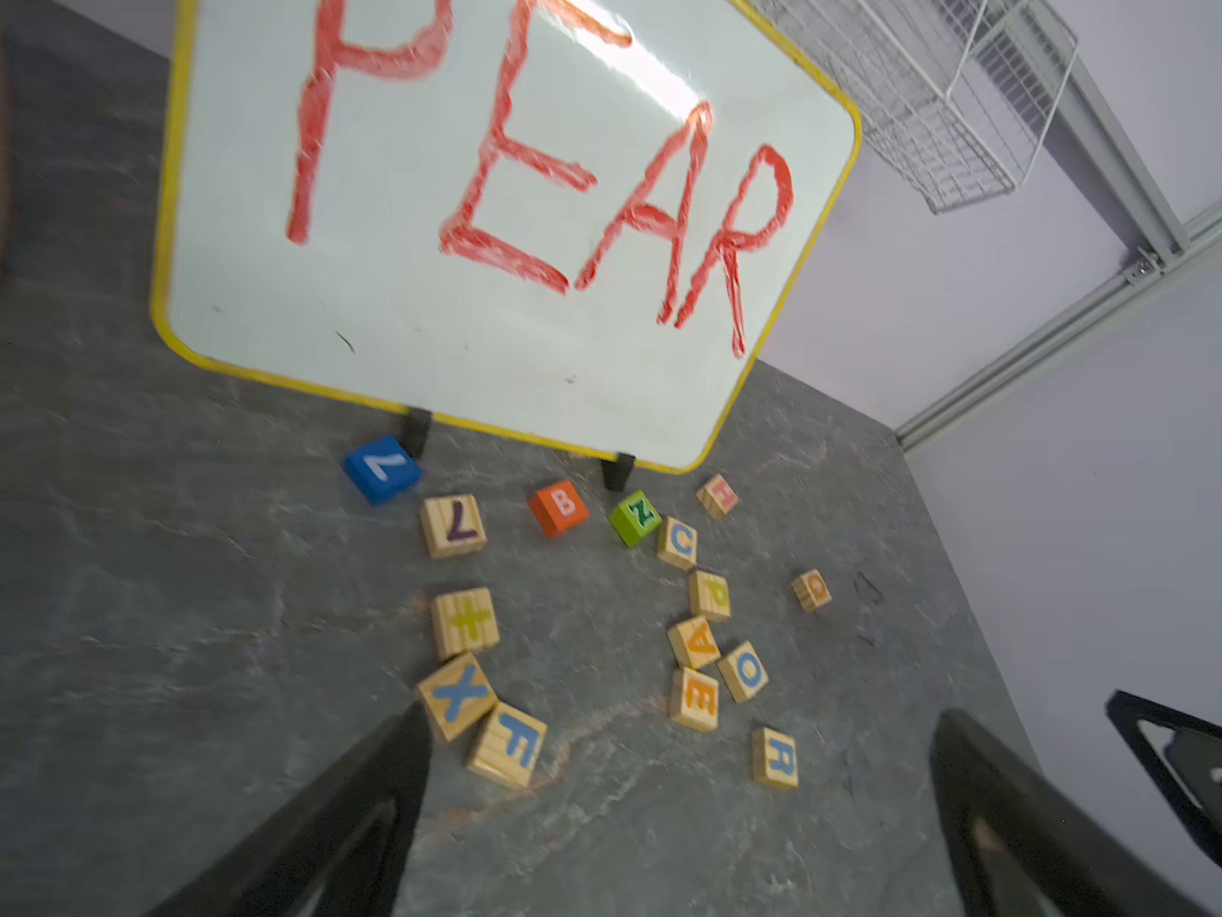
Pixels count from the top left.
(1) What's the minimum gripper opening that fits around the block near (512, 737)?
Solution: 3 centimetres
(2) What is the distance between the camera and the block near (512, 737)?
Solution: 27 centimetres
